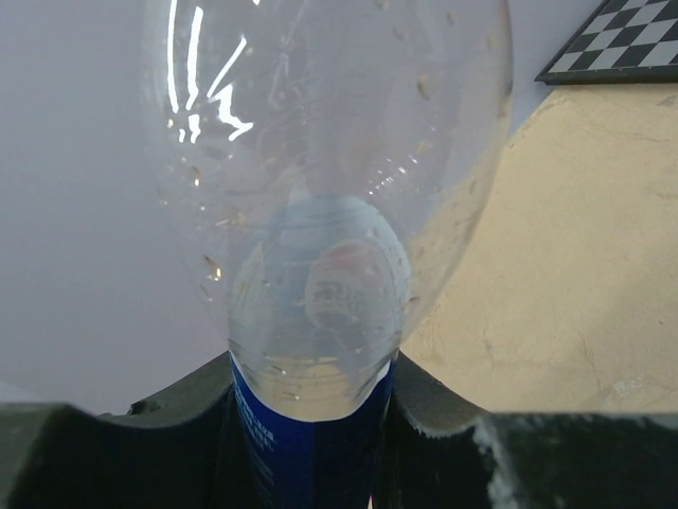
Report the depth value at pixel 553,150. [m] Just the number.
0.535
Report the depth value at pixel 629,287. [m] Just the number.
0.365
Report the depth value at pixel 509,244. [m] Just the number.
0.496
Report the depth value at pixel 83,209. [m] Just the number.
0.526
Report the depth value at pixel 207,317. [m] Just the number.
0.630
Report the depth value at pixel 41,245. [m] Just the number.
0.528
